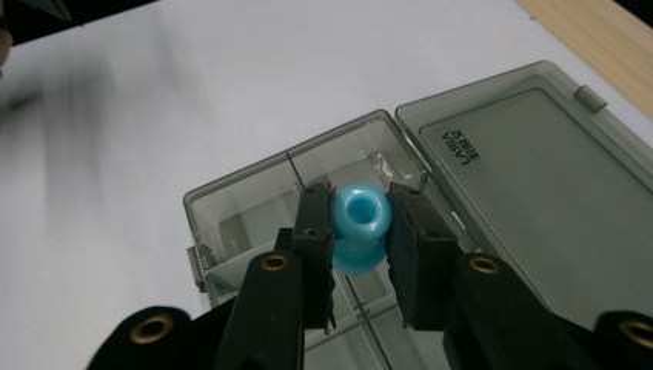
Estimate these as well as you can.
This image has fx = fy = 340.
Say the depth of the spot at (305, 16). A rough figure will do.
Answer: Approximately 315 mm.
Estimate how far from the lens the spot at (612, 259) is. A rough figure will do.
Answer: Approximately 185 mm.
Report the depth value at the spot at (57, 134). A rough figure will do.
Answer: Approximately 279 mm.
Is the spot at (331, 22) nearer to the point the photo was taken from than the spot at (193, 270)?
Answer: No.
